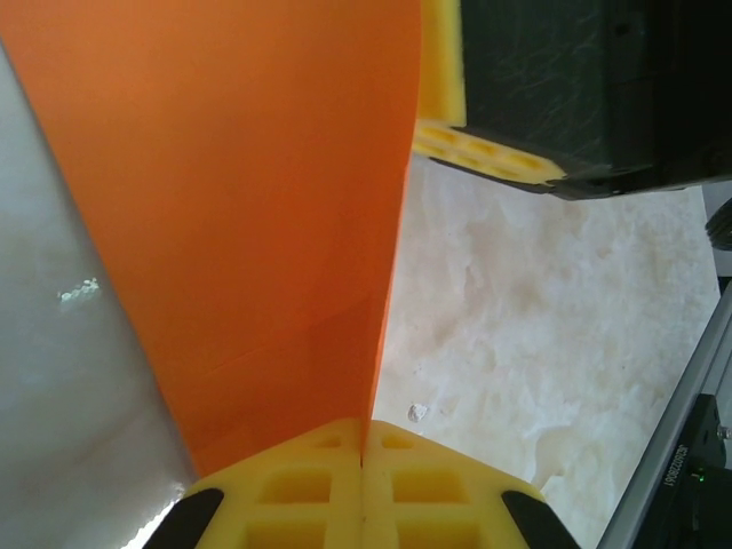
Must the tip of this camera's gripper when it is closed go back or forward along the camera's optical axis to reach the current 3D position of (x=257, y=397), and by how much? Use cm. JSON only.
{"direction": "forward", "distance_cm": 2.4}

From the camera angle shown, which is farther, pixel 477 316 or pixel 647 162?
pixel 477 316

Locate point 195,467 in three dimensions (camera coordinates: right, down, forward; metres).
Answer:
(-0.040, 0.046, 0.109)

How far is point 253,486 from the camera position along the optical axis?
0.215 feet

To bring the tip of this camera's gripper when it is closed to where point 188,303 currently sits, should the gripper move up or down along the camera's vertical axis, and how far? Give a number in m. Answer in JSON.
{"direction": "up", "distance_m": 0.028}

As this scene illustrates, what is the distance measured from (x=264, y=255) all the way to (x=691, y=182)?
0.100m

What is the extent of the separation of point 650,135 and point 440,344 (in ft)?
0.321

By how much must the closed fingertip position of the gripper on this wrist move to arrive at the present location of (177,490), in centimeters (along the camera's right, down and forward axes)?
(-4.4, 1.6, 1.3)

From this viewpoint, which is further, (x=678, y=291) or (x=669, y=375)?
(x=678, y=291)

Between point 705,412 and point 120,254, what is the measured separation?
1.455 ft

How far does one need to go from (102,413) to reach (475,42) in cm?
10.9

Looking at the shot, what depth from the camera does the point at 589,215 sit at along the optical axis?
26.0 centimetres

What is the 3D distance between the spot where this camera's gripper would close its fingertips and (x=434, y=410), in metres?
0.078

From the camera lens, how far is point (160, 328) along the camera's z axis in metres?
0.105

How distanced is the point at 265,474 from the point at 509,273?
160 millimetres

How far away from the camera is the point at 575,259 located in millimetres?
245

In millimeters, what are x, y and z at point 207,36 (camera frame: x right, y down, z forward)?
(-37, -60, 110)

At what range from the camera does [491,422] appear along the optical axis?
188 mm

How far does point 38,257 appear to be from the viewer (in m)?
0.091

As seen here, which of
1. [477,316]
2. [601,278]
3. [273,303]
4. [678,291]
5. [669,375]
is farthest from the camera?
[678,291]

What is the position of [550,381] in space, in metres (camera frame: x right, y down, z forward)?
(0.095, 0.051, 0.222)

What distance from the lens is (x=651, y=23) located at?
0.090 meters

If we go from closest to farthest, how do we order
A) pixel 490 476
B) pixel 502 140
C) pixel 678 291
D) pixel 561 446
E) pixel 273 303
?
1. pixel 490 476
2. pixel 502 140
3. pixel 273 303
4. pixel 561 446
5. pixel 678 291

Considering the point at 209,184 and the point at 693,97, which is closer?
the point at 693,97

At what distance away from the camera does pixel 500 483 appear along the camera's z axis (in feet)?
0.218

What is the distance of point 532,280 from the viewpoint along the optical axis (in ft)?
0.706

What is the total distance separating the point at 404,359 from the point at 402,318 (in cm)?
1.4
